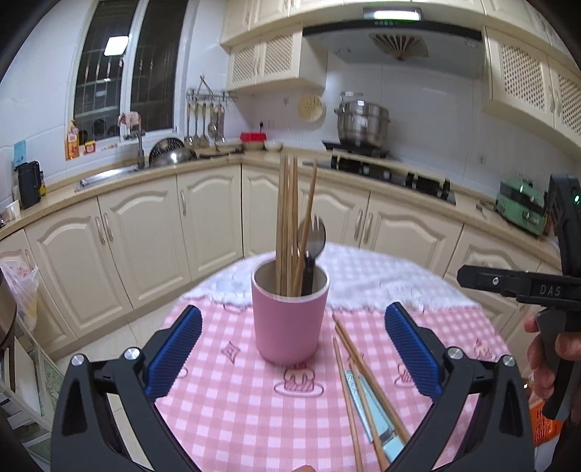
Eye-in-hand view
the steel pot seen at (361,123) distance from viewpoint: 94.8 centimeters
distance from the light blue utensil seen at (373,410) to the pink cup seen at (288,321): 14.3 centimeters
straight-line distance the fork seen at (315,236) to the pink checked tablecloth seen at (236,406): 21.0 centimeters
